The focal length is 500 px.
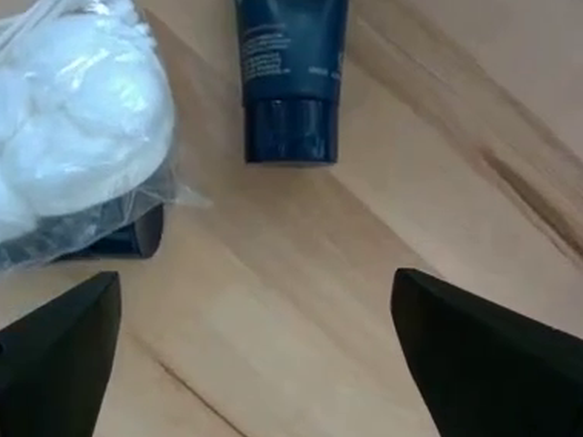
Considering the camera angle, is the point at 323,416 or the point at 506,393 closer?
the point at 506,393

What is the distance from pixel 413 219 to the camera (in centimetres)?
18.3

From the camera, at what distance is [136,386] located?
7.35 inches

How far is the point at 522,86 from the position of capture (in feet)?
0.585

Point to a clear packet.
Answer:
(23,183)

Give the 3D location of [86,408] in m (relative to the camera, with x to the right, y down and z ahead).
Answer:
(-0.036, 0.033, 0.084)

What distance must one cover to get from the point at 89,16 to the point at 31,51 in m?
0.020

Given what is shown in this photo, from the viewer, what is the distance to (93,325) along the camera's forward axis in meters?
0.084

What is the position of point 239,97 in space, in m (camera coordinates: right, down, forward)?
(-0.018, -0.041, 0.171)

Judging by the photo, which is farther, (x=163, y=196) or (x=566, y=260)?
(x=566, y=260)

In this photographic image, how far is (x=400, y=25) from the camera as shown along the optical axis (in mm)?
172

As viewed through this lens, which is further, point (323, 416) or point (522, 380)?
point (323, 416)

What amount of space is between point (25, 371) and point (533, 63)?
177 millimetres

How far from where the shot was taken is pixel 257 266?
0.182 m

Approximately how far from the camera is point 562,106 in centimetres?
18.1

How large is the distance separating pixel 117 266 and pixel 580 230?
0.536 ft

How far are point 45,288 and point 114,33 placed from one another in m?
0.097

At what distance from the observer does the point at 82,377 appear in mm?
80
